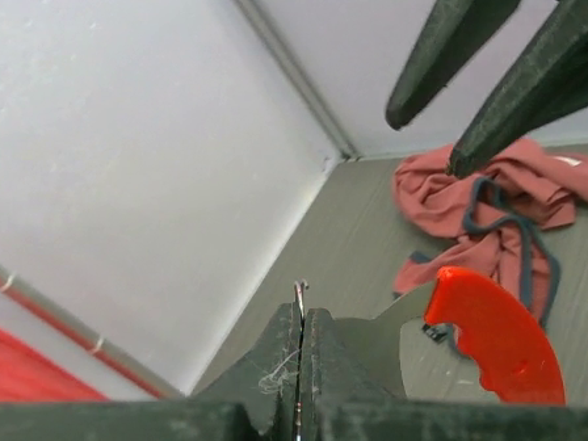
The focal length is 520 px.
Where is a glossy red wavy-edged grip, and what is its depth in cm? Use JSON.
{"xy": [505, 340], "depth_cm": 17.1}
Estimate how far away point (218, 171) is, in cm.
87.3
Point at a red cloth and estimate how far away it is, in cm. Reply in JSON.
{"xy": [544, 185], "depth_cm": 61.1}
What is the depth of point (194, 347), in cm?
86.2
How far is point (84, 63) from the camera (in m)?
0.71
